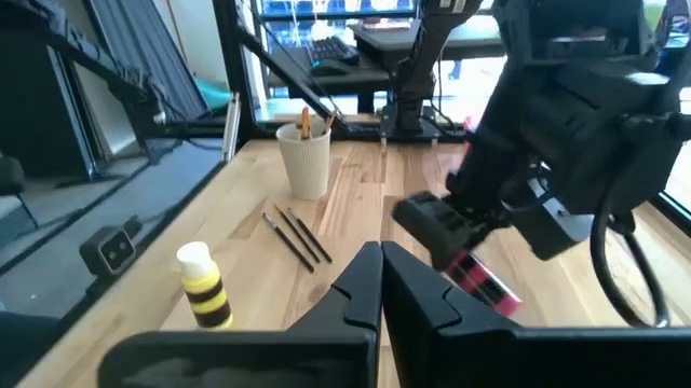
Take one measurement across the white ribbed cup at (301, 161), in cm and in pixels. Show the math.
Physical span ≈ 7.2 cm
Edge pixels: (284, 164), (330, 157)
Apparent span = √((330 − 284)² + (164 − 157)²) = 47 px
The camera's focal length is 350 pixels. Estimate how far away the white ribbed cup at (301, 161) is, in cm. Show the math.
Distance = focal length × physical span ÷ apparent span = 350 × 7.2 ÷ 47 = 53.6 cm
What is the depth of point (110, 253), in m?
0.41
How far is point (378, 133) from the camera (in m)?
0.75
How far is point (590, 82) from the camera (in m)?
0.18
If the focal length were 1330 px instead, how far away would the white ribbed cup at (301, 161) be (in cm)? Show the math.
Distance = focal length × physical span ÷ apparent span = 1330 × 7.2 ÷ 47 = 203.7 cm
